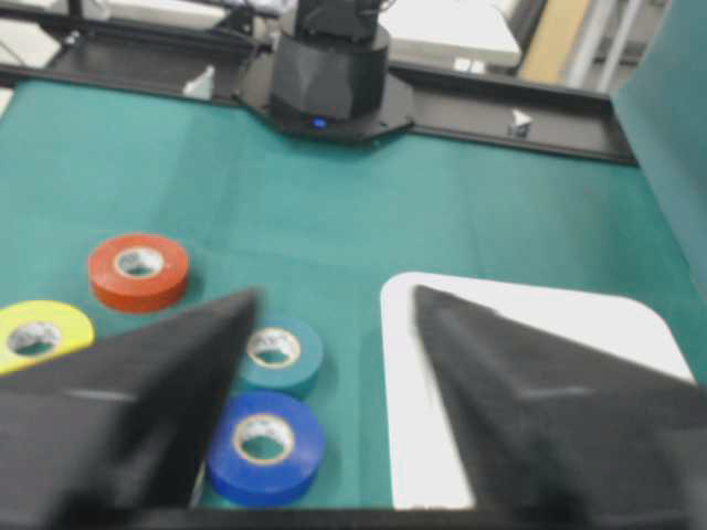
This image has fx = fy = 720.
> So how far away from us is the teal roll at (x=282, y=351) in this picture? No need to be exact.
11 cm.
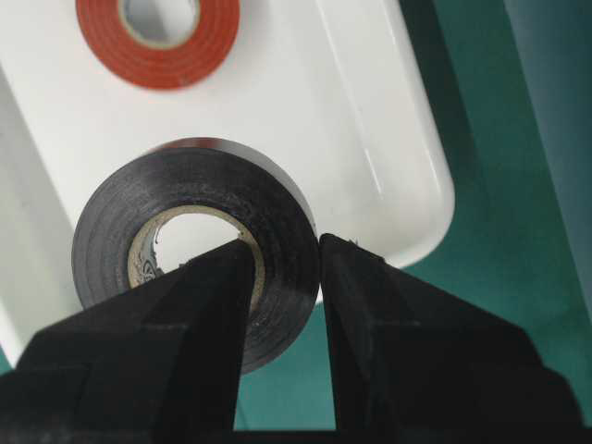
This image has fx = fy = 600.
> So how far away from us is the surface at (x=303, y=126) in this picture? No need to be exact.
31 cm.
